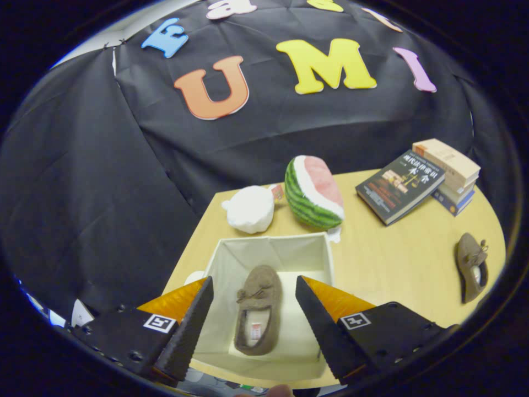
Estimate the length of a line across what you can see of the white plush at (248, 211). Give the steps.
True span ≈ 14.4 cm
Edge pixels: (227, 219), (274, 202)
Span in the image = sqrt((274 - 227)^2 + (219 - 202)^2) = 50 px
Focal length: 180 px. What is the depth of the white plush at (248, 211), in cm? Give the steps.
Depth = focal length * true span / span in the image = 180 * 14.4 / 50 = 51.8 cm
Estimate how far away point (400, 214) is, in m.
0.354
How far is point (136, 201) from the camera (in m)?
0.723
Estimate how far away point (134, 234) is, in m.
0.707
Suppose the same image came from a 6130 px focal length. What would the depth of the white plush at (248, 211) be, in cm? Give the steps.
Depth = focal length * true span / span in the image = 6130 * 14.4 / 50 = 1765.4 cm
